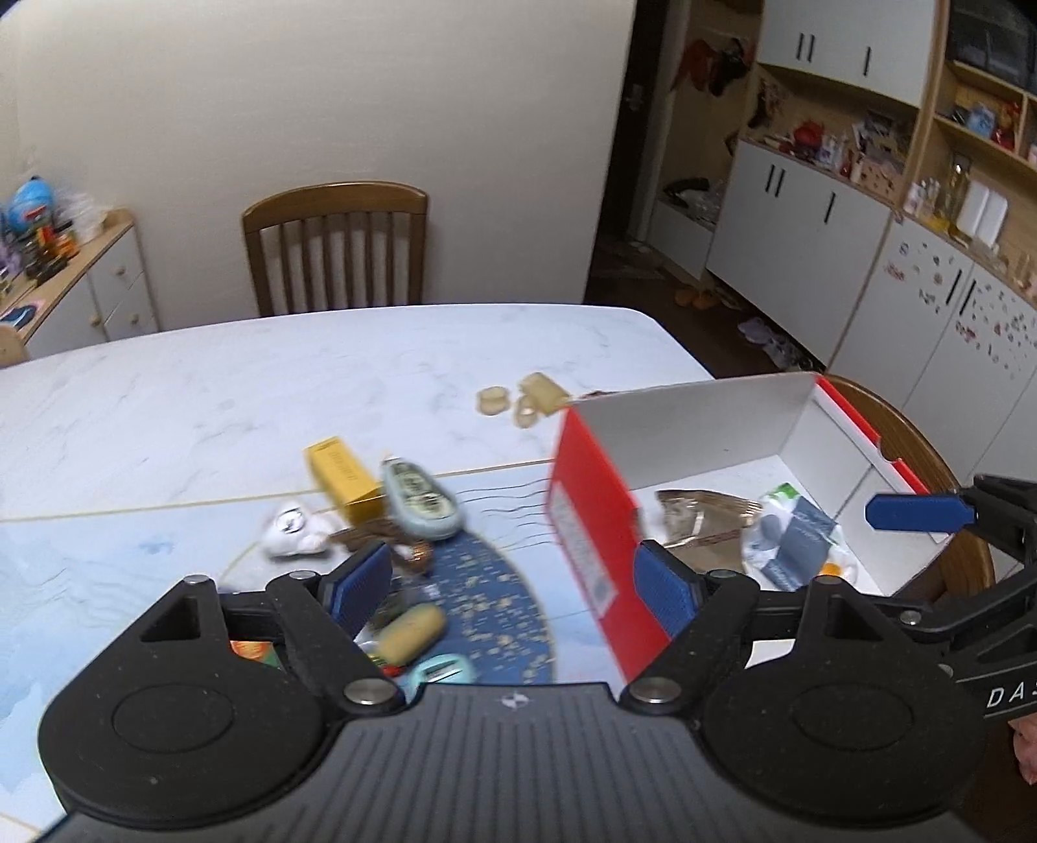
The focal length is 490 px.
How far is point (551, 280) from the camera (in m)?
1.436
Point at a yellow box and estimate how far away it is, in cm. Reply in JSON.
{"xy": [343, 478], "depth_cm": 35.3}
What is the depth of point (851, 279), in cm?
162.6
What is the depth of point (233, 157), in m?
0.887
